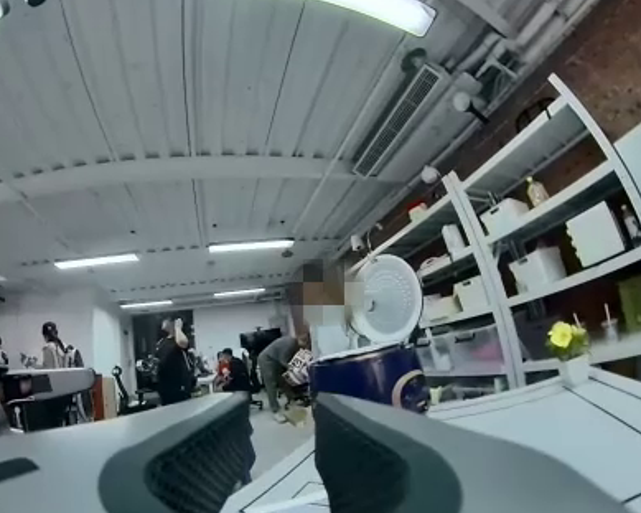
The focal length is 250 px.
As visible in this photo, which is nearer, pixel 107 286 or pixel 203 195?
pixel 203 195

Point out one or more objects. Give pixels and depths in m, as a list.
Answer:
- cooker (371,375): 0.470 m

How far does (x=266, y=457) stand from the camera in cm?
199.7

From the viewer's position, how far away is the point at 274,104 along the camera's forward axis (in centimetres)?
182.5

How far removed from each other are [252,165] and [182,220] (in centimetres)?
136.6

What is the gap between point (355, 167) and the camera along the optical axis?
251.0 cm

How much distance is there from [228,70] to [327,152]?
129.7 centimetres

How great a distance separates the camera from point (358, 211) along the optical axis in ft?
12.74

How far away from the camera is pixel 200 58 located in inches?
50.80

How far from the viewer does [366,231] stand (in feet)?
11.75

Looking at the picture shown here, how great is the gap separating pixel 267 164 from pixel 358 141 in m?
0.95

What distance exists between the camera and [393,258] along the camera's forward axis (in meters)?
0.72

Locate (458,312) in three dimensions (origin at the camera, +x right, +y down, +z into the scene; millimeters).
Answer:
(1088, 418, 1838)

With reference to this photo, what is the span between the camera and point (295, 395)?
11.863 feet

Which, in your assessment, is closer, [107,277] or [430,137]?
[430,137]

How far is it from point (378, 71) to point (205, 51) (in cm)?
128.4

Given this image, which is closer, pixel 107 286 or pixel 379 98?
pixel 379 98

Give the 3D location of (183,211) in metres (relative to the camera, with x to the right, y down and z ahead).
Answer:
(-1.651, -0.570, 2.733)
